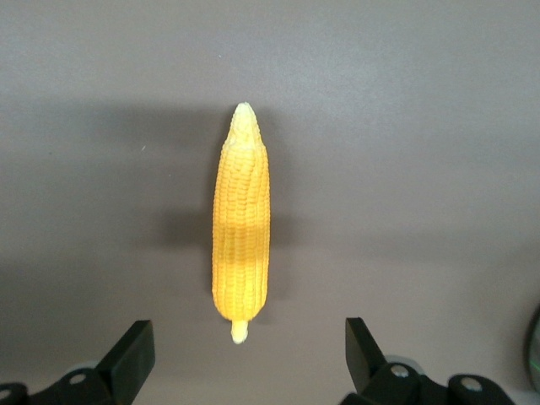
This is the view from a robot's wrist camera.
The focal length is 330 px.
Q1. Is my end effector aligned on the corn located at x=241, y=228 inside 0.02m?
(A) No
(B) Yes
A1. (A)

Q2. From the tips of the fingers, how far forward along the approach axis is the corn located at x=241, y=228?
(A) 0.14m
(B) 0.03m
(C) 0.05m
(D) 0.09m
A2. (D)

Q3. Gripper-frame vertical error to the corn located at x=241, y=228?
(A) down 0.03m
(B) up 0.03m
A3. (B)

